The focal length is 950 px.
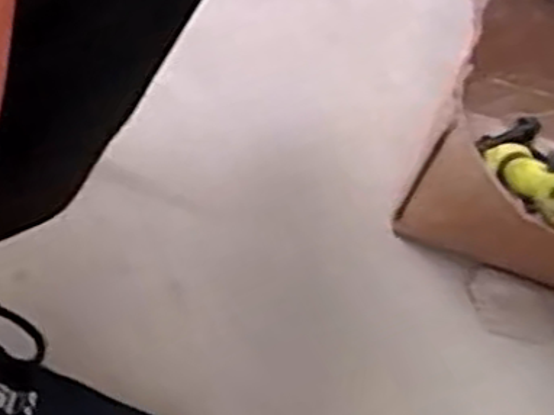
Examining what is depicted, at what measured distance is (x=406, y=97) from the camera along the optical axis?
2.206 ft

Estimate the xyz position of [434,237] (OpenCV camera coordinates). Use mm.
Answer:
(92, 18, 561)

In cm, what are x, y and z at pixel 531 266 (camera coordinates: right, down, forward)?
(13.8, 3.2, 52.1)

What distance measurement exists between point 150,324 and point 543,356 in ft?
0.732

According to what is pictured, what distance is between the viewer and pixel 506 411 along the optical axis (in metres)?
0.498

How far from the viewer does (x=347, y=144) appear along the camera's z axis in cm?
65.4

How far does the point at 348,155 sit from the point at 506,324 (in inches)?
6.38

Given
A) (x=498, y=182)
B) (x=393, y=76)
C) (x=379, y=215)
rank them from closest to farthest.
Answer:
(x=498, y=182) < (x=379, y=215) < (x=393, y=76)

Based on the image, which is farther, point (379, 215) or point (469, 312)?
point (379, 215)

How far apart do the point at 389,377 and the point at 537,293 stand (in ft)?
0.346

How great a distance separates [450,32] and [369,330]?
26.2 cm

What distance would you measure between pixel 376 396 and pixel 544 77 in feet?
0.767

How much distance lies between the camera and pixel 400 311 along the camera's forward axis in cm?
54.2

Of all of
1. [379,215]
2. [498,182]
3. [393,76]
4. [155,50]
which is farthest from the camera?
[393,76]

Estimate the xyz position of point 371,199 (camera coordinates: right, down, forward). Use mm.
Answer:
(60, -5, 608)

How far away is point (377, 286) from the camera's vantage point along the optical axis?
558mm

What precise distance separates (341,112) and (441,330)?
21.2 centimetres

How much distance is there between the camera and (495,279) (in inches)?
21.83

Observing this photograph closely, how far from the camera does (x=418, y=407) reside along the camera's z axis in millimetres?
501

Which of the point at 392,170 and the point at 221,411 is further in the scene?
the point at 392,170

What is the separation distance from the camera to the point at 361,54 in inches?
28.90

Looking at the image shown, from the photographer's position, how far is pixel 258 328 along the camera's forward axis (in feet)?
1.777

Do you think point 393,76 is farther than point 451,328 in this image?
Yes
